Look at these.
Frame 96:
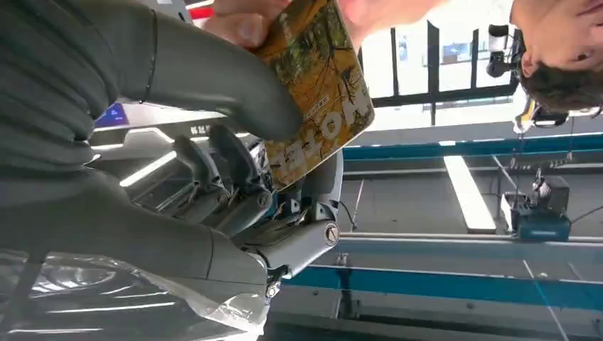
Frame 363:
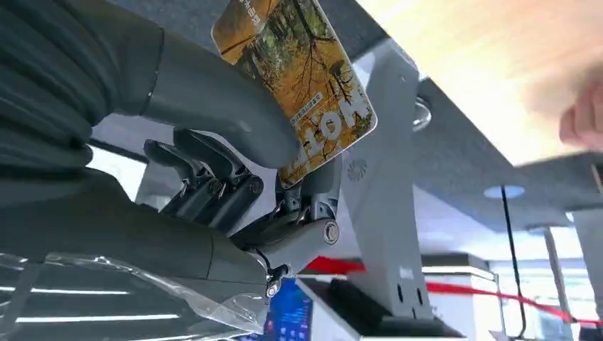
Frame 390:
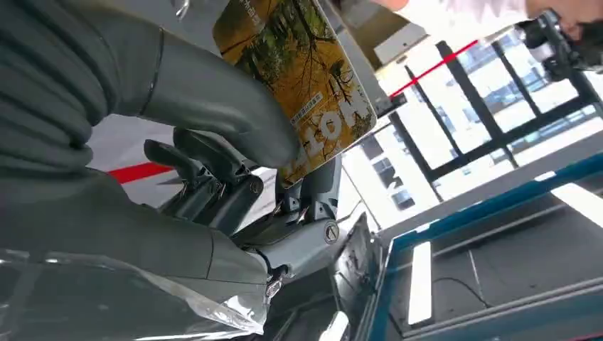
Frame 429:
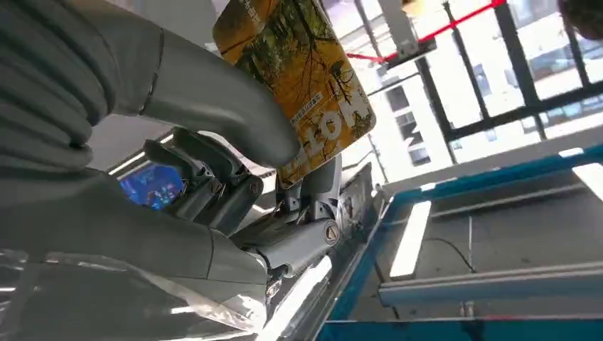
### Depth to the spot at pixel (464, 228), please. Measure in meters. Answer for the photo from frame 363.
3.3m.

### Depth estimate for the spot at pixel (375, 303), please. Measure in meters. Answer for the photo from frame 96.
2.7m.

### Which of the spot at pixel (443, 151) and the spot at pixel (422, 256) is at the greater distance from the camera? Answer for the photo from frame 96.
The spot at pixel (443, 151).

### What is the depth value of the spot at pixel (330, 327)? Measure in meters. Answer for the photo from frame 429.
2.2m.

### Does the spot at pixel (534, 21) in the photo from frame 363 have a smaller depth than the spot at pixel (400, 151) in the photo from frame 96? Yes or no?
Yes.

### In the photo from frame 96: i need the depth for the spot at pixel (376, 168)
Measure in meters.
4.1m.

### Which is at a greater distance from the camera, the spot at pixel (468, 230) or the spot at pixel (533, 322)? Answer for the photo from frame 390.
The spot at pixel (468, 230).

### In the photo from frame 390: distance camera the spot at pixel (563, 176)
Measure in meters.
3.2m.

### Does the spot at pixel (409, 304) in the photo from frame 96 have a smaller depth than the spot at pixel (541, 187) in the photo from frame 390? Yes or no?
Yes.

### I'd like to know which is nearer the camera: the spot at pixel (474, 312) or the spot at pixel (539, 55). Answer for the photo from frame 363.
The spot at pixel (539, 55).

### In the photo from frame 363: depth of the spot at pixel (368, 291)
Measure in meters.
0.9m.

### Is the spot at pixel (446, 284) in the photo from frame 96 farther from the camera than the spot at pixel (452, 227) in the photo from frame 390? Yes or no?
No.

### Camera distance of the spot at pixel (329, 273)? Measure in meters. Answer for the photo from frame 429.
2.7m.

